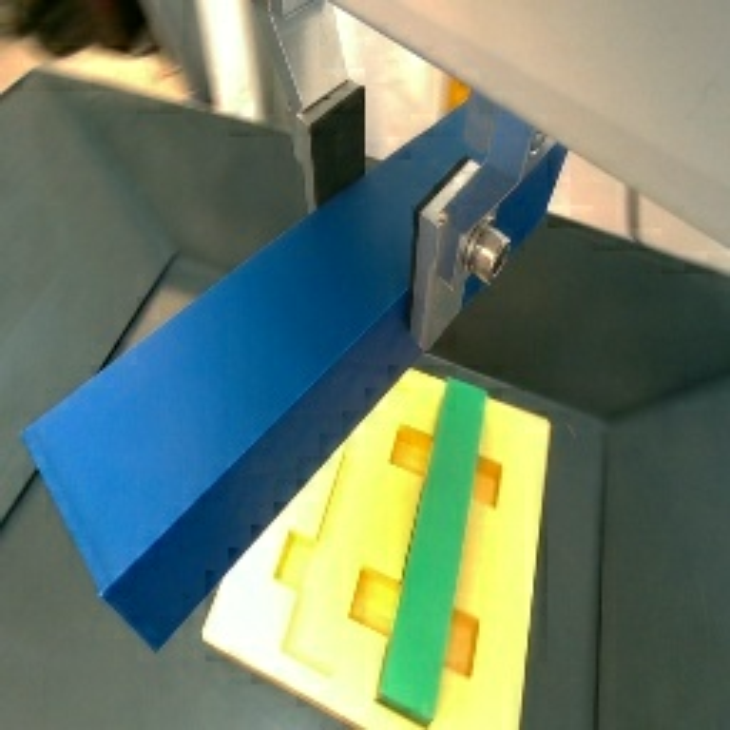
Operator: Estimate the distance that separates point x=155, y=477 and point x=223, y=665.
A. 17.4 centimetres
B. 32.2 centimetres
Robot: B.
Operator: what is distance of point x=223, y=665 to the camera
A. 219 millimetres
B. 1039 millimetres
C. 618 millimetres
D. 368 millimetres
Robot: D.
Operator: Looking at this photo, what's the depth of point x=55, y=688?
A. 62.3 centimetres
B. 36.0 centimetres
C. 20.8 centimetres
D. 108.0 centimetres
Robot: B.
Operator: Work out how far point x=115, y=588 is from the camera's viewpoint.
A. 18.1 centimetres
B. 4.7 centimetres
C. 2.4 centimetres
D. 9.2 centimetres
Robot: D.
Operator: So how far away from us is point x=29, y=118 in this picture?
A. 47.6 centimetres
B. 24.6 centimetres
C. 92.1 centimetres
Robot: A.
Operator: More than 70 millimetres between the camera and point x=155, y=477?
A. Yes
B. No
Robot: A.
